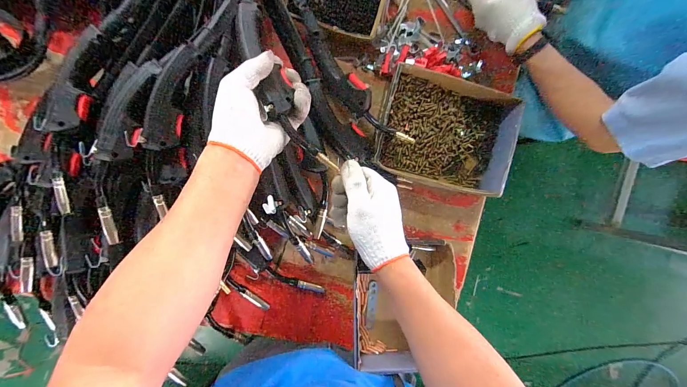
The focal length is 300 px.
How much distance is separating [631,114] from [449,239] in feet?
1.141

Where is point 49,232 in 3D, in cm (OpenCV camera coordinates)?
(-44.1, 5.9, 45.7)

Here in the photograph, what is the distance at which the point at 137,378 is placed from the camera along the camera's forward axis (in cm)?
26.8

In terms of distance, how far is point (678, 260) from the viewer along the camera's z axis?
144.5cm

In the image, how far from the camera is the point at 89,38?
1.436 ft

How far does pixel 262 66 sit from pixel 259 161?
112 mm

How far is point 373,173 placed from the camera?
0.396m

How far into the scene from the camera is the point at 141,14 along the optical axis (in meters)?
0.468

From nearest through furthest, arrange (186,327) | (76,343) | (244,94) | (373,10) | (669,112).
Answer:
(76,343)
(186,327)
(244,94)
(669,112)
(373,10)

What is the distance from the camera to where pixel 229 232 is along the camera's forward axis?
349mm

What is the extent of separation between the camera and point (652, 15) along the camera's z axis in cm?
45.7

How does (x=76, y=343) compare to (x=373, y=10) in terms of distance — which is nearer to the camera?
(x=76, y=343)

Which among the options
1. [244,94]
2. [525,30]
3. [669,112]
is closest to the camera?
[244,94]

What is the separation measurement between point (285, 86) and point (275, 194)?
0.169 metres

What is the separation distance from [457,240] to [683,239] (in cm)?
198.4

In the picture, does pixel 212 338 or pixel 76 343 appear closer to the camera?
pixel 76 343

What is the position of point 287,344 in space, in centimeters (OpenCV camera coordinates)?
(-11.3, 30.4, 61.5)

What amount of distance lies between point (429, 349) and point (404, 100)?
1.363 feet

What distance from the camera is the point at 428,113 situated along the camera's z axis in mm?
581

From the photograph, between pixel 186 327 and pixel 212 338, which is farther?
pixel 212 338

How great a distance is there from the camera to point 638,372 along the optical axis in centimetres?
151.8

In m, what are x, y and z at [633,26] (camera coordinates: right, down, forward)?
(0.459, -0.264, 0.483)

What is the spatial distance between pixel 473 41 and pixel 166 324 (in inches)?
27.11
